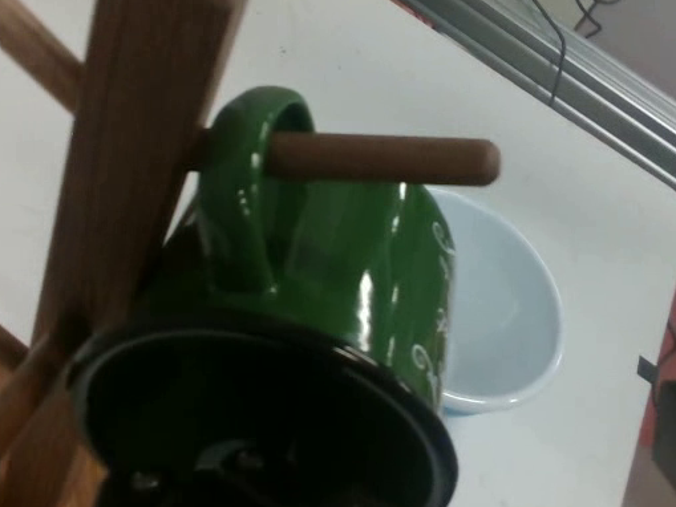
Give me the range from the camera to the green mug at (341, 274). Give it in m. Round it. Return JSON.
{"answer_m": 0.18}
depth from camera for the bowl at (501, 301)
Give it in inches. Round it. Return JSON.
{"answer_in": 20}
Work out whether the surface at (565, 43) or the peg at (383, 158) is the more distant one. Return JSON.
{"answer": "surface at (565, 43)"}
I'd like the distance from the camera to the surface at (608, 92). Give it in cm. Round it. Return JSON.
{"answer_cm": 87}
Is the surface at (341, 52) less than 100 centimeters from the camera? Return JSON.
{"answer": true}
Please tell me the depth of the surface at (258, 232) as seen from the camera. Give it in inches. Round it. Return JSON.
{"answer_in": 6}
